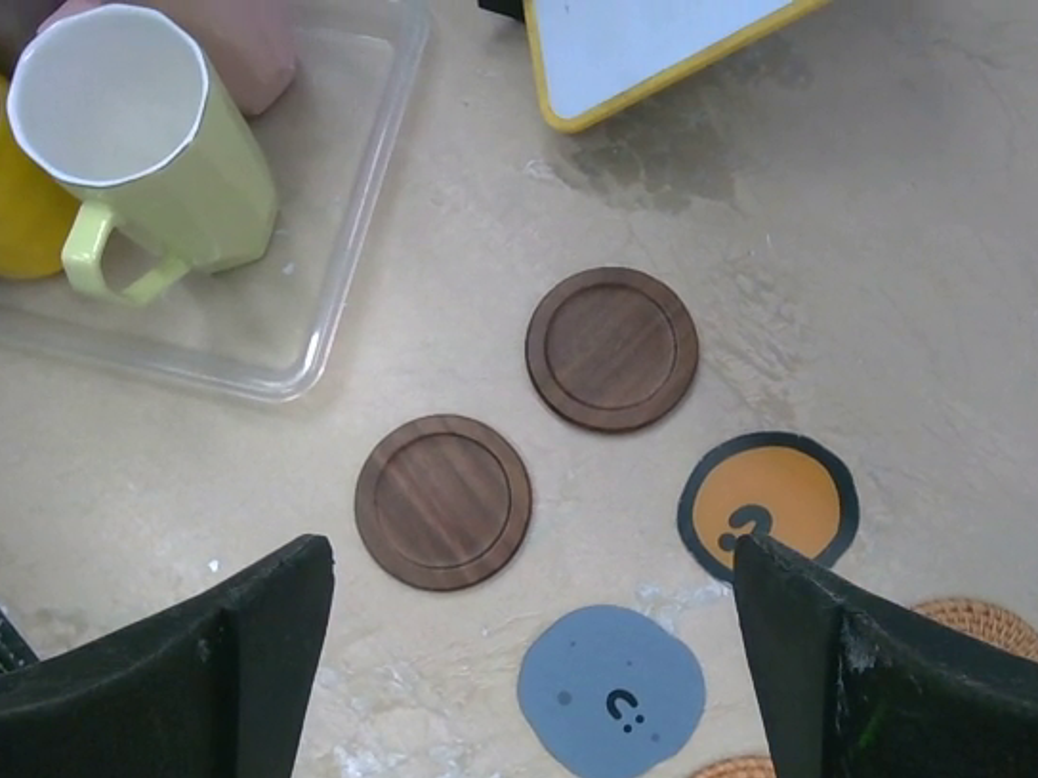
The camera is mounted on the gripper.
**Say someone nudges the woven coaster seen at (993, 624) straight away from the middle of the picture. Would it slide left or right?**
Right.

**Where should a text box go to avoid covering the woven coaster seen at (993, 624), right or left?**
Left.

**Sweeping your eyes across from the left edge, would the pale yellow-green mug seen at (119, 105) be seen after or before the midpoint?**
Before.

